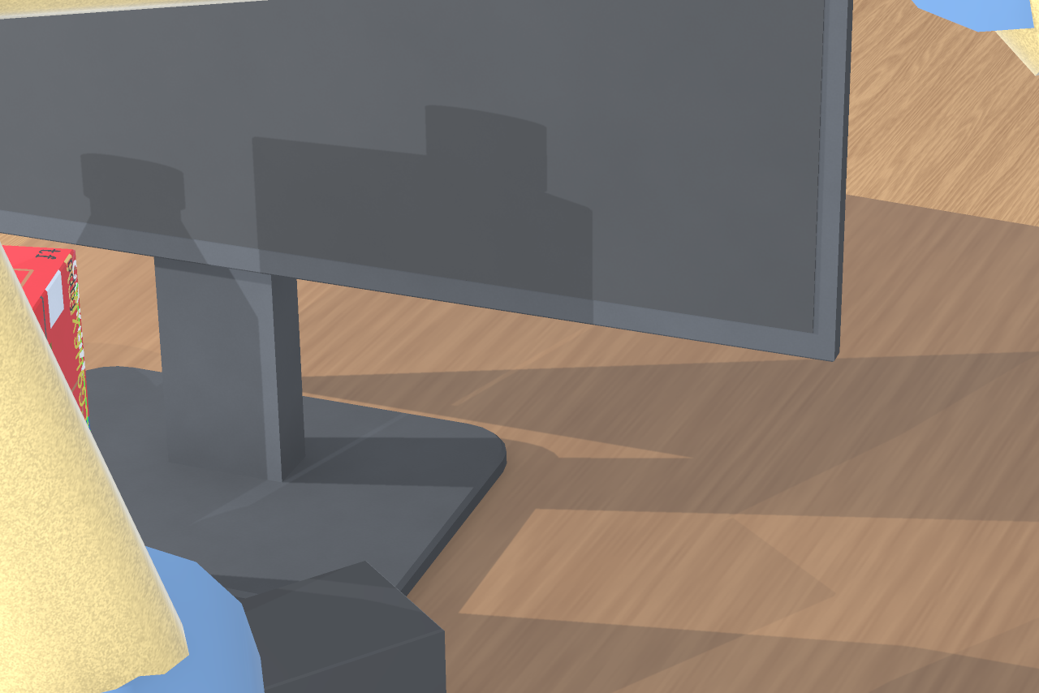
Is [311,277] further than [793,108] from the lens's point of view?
Yes

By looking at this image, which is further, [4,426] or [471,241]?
[471,241]

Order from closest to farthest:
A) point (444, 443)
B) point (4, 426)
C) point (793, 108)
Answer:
point (4, 426) < point (793, 108) < point (444, 443)

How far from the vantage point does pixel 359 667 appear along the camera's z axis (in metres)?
1.138

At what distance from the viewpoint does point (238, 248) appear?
4.263ft

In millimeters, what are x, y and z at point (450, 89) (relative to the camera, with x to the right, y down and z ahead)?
(-27, -102, 1230)

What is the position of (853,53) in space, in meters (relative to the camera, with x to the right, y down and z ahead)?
(0.418, -0.366, 3.891)

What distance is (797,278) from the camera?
121.1 cm

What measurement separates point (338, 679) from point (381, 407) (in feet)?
1.043

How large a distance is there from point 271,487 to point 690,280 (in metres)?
0.232

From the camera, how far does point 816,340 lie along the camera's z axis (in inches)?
48.03

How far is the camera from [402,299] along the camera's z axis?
5.057 feet

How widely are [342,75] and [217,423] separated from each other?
0.623 feet

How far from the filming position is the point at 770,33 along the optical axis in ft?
3.838

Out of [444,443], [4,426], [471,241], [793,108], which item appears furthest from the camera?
[444,443]

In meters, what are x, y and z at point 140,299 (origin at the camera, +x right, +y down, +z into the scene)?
(-0.188, -0.023, 1.544)

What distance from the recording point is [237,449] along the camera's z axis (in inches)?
53.41

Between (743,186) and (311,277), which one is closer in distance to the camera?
(743,186)

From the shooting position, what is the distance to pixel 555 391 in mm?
1451

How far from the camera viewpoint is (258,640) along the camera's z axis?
1.147m

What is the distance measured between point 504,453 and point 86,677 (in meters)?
0.510

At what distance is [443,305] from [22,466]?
685 millimetres

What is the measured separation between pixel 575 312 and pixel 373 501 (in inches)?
5.74
